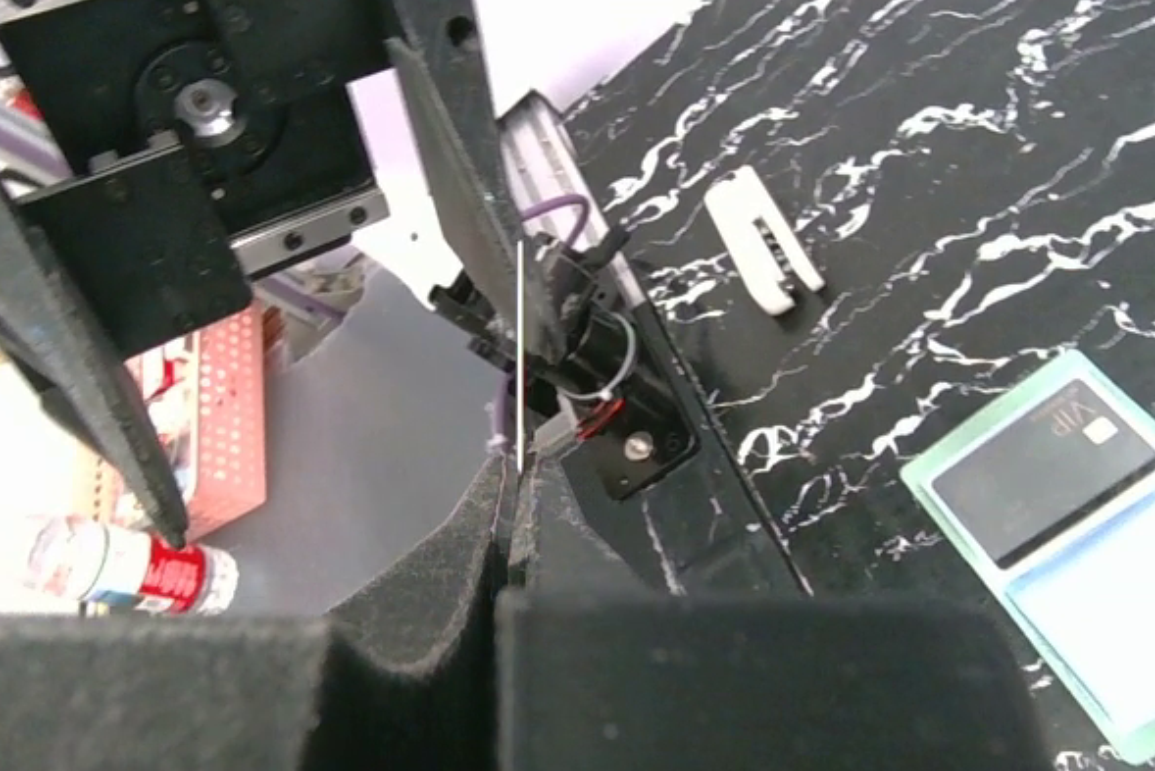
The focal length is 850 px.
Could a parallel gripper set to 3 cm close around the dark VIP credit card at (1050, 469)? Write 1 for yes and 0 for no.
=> 0
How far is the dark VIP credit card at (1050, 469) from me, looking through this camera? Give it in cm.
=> I'd estimate 39.7 cm.
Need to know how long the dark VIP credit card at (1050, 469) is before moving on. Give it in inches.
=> Best guess, 3.3 in.
